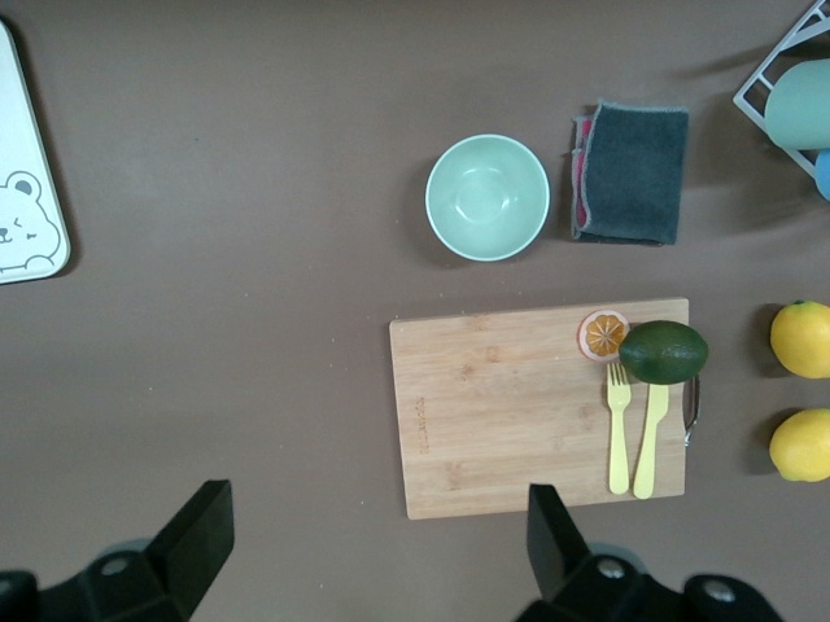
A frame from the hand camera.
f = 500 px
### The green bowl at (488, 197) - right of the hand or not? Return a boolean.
True

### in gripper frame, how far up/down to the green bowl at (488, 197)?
It's 138 mm up.

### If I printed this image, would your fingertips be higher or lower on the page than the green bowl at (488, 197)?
The fingertips are lower in the image.

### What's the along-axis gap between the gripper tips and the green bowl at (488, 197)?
378 mm in the pointing direction.

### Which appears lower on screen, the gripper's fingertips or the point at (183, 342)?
The gripper's fingertips are lower in the picture.

